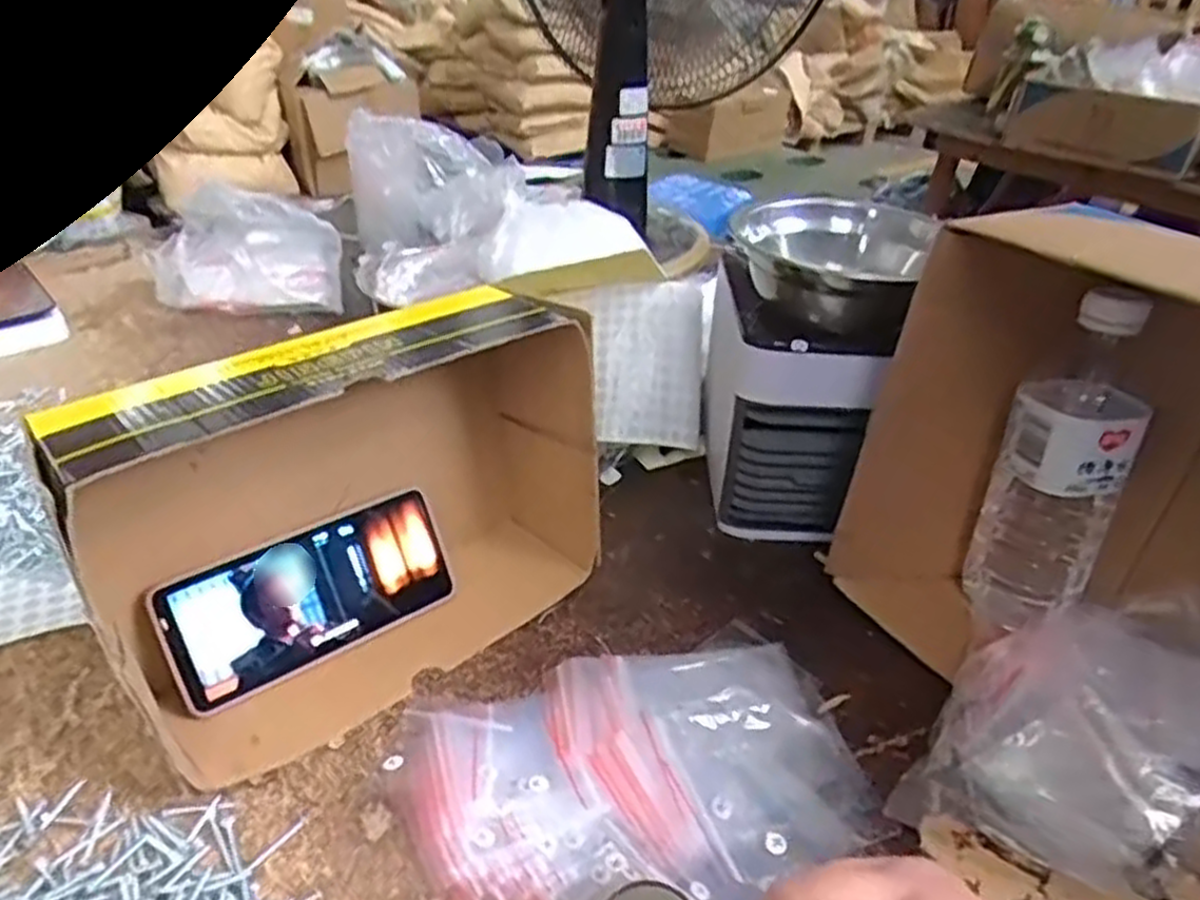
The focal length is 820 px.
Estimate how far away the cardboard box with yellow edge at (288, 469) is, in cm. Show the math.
Edges: (83, 603), (597, 457)
Actual size across the view ≈ 30.2 cm
Size in the image = √((597 - 83)² + (603 - 457)²) = 534 px
Distance from the camera = focal length × actual size / size in the image = 820 × 30.2 / 534 = 46.4 cm
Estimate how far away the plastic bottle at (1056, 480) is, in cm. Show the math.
Edges: (1120, 287), (1005, 631)
Actual size across the view ≈ 21.8 cm
Size in the image = √((1120 - 1005)² + (631 - 287)²) = 363 px
Distance from the camera = focal length × actual size / size in the image = 820 × 21.8 / 363 = 49.2 cm
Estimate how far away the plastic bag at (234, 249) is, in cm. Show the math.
Edges: (149, 254), (342, 257)
Actual size across the view ≈ 21.2 cm
Size in the image = √((342 - 149)² + (257 - 254)²) = 193 px
Distance from the camera = focal length × actual size / size in the image = 820 × 21.2 / 193 = 90.1 cm
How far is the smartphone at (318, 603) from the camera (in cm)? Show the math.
Edges: (165, 657), (441, 550)
Actual size across the view ≈ 17.5 cm
Size in the image = √((441 - 165)² + (657 - 550)²) = 296 px
Distance from the camera = focal length × actual size / size in the image = 820 × 17.5 / 296 = 48.5 cm
